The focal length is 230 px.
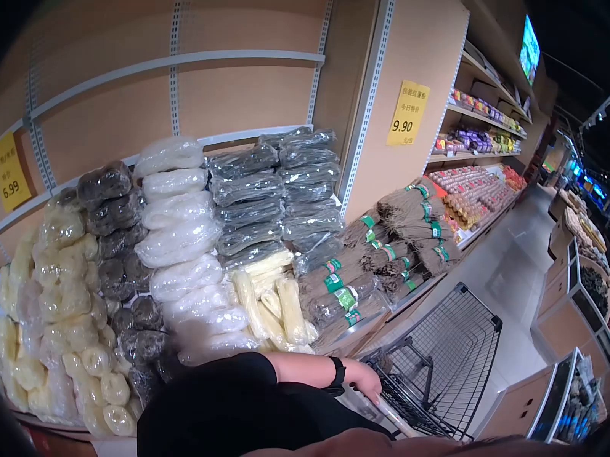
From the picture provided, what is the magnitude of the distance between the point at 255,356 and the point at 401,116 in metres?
0.973

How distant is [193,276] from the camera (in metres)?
0.640

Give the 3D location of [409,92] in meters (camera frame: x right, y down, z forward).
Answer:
(0.415, -0.554, 0.761)

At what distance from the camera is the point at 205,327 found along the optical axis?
56.2cm

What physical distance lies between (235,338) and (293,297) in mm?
234

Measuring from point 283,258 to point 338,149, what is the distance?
499 mm

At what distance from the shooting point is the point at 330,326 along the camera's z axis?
801 millimetres

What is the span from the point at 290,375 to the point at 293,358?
38mm

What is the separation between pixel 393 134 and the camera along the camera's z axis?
881 mm

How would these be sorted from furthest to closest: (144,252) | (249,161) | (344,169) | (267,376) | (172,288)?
(344,169) > (249,161) > (172,288) > (144,252) > (267,376)

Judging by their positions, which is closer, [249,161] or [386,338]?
[249,161]

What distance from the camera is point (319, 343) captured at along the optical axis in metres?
0.741

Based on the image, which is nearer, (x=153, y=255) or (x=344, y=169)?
(x=153, y=255)

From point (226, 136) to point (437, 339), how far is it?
4.810 ft

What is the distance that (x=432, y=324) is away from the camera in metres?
1.117

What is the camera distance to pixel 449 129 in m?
1.704

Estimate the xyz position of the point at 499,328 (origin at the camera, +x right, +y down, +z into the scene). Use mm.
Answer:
(966, 507, 788)

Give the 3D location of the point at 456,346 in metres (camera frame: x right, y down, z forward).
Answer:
(0.859, 0.683, 1.010)

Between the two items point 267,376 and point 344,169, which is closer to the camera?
point 267,376

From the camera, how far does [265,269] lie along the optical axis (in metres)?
0.808

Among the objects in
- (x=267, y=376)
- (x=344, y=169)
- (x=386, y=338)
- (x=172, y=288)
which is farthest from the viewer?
(x=386, y=338)

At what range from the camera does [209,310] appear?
64.2cm

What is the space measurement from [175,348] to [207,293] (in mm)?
206
